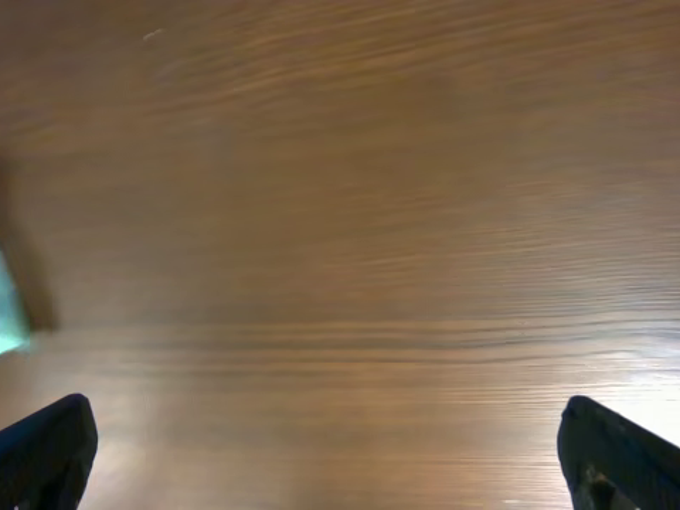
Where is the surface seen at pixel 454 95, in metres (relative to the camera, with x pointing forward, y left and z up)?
(0.246, -0.060, 0.085)

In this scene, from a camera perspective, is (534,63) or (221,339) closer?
(534,63)

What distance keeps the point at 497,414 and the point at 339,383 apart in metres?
0.100

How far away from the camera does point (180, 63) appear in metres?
0.265

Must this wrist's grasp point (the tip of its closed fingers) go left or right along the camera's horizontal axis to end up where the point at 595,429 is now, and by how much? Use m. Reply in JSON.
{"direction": "right", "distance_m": 0.050}

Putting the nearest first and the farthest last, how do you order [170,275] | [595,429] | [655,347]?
[595,429] → [655,347] → [170,275]

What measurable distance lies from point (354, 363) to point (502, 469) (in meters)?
0.115

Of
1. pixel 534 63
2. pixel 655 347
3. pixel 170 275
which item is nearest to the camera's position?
pixel 534 63

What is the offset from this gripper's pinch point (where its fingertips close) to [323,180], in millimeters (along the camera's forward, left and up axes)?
(174, 5, 78)

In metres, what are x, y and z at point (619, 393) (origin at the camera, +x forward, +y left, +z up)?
(0.271, -0.162, -0.080)

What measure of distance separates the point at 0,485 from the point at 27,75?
11.87 inches

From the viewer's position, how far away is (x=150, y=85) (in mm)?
271

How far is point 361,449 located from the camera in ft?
1.014

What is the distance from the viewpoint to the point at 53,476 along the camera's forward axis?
3.16 inches

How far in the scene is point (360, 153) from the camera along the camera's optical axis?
262 mm

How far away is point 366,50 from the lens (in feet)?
0.812

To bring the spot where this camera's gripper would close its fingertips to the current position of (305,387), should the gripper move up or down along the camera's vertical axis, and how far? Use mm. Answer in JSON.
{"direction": "down", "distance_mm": 53}

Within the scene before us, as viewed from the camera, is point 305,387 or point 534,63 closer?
point 534,63

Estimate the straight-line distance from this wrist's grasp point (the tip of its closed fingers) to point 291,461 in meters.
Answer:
0.254

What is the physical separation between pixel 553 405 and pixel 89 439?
0.264 meters

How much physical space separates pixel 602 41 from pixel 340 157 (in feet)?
0.467

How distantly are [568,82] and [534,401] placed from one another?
18.1 cm

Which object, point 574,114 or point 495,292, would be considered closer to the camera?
point 574,114

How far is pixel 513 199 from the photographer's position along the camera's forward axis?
254 millimetres

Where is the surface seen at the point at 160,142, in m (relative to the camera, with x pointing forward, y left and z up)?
(0.279, 0.111, 0.070)

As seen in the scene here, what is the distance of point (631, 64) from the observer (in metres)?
0.230

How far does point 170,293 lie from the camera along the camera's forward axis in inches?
12.00
